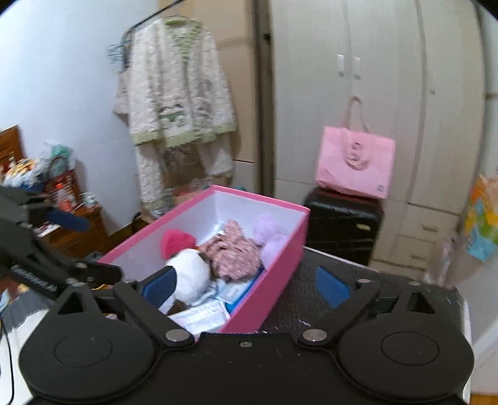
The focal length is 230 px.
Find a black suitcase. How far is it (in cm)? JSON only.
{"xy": [345, 224], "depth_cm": 90.1}
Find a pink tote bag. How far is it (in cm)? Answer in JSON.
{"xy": [355, 162], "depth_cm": 87.0}
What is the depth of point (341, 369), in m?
0.042
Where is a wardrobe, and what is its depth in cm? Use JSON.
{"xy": [410, 58], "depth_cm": 62.2}
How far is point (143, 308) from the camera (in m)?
0.067
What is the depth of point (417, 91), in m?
0.683
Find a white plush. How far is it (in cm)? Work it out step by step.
Pixel: (192, 270)
Opposite edges: (173, 257), (201, 295)
Apparent size = √((201 − 173)² + (295 − 257)²) = 47 px
Physical size ≈ 7.3 cm
Distance from the camera = focal length × physical size / apparent size = 230 × 7.3 / 47 = 35.7 cm
